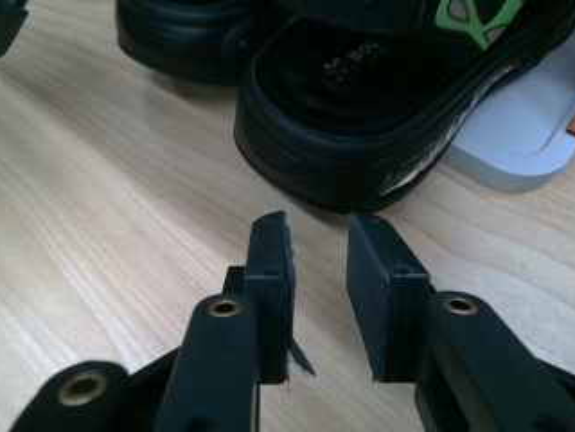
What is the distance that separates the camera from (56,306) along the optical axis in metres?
0.14

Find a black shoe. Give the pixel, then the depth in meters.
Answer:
[354, 135], 0.120 meters

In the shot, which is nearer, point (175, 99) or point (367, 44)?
point (367, 44)

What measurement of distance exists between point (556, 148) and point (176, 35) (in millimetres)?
147

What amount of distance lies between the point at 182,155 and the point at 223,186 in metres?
0.03

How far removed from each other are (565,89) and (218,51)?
0.469 feet

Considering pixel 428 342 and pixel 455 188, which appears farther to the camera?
pixel 455 188

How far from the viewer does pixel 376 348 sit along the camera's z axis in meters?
0.08

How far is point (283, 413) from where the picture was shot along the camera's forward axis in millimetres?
122

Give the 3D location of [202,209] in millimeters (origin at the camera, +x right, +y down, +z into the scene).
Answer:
(-34, -3, 156)

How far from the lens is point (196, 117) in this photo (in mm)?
177

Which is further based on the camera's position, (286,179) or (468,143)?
(468,143)

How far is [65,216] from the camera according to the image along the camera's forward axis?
0.16m

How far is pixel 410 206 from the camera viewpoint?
0.15 m

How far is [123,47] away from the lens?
16.0 centimetres

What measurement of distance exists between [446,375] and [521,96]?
14.5 cm

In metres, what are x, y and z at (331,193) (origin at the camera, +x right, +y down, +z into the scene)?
(0.014, -0.007, 0.127)

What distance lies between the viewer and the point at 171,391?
50 mm
